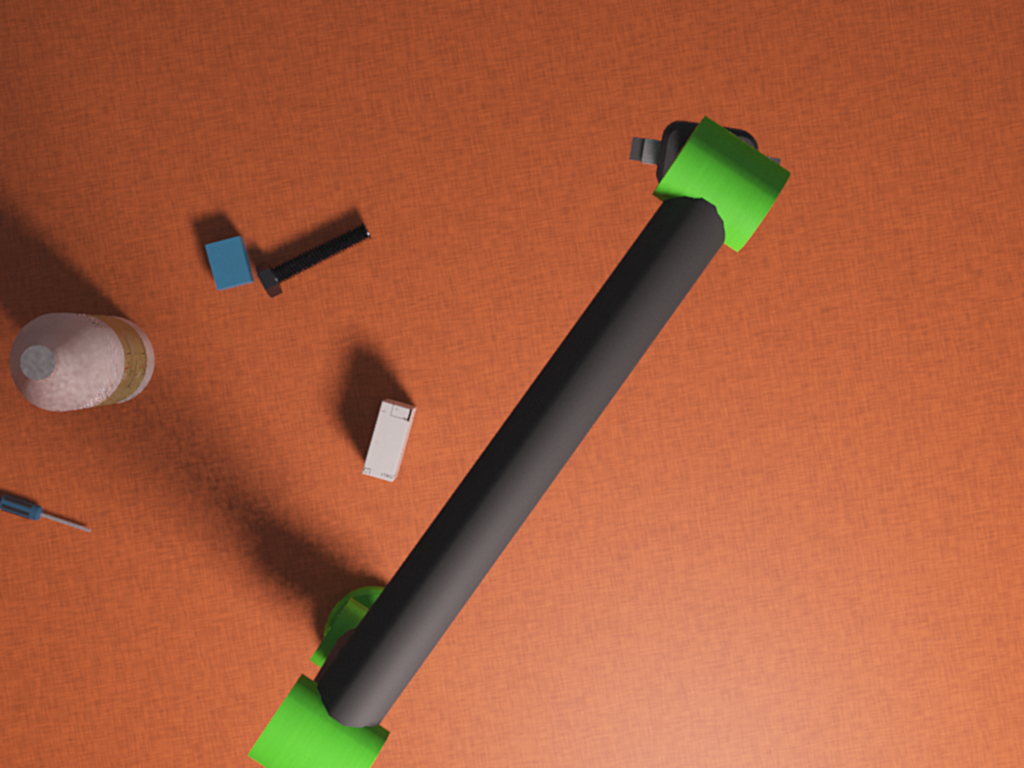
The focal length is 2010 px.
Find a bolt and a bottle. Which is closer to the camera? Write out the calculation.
Bolt: at (308, 260), depth ≈ 200.3 cm
Bottle: at (80, 361), depth ≈ 176.2 cm
Comparison: 176.2 < 200.3
Closer: bottle
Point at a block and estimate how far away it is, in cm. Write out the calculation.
Position in the image: (230, 263)
Edges: (223, 240), (236, 286)
Apparent size = √((236 - 223)² + (286 - 240)²) = 48 px
Real size ≈ 4.7 cm
Distance = focal length × real size / apparent size = 2010 × 4.7 / 48 = 196.8 cm
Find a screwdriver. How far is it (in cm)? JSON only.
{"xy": [30, 510], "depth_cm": 201.4}
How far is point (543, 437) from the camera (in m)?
1.460
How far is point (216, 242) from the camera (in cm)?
199.4
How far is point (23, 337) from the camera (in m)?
1.777
